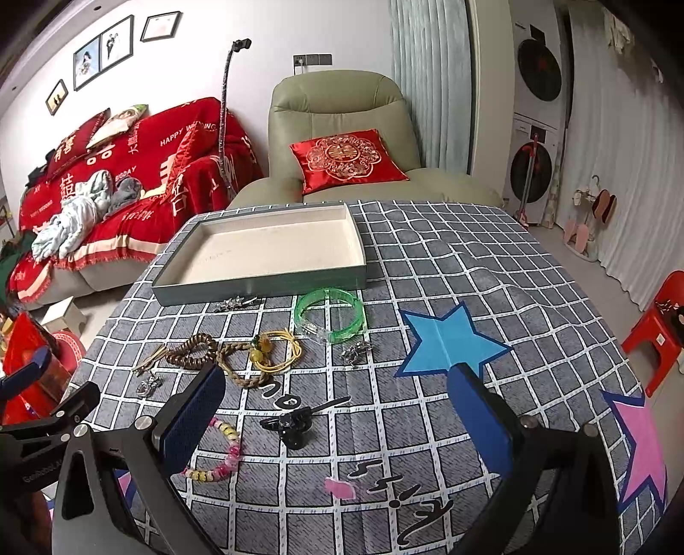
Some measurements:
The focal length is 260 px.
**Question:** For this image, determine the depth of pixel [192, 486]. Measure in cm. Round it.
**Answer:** 14 centimetres

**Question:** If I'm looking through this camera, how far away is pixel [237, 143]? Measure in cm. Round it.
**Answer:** 129 centimetres

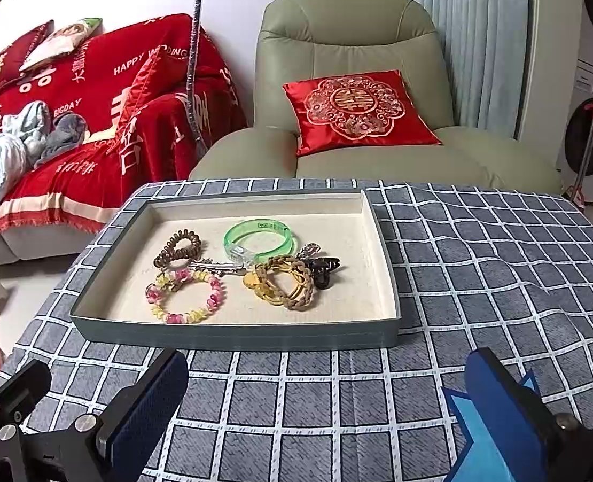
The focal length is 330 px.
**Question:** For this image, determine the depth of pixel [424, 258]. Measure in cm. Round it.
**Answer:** 33 centimetres

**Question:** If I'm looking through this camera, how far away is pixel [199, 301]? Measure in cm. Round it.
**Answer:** 29 centimetres

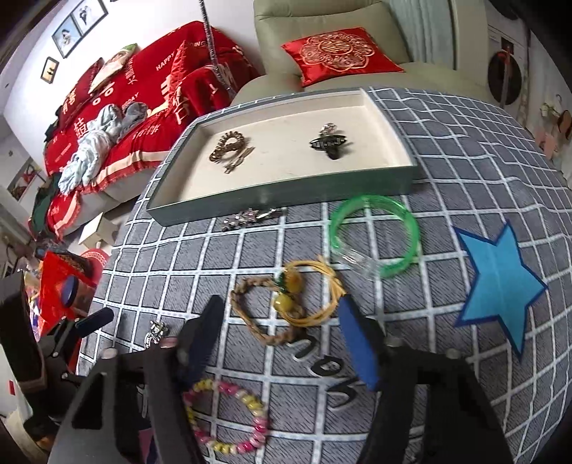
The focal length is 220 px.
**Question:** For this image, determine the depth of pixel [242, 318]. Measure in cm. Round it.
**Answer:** 16 centimetres

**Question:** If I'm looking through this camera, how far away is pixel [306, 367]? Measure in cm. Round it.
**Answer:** 13 centimetres

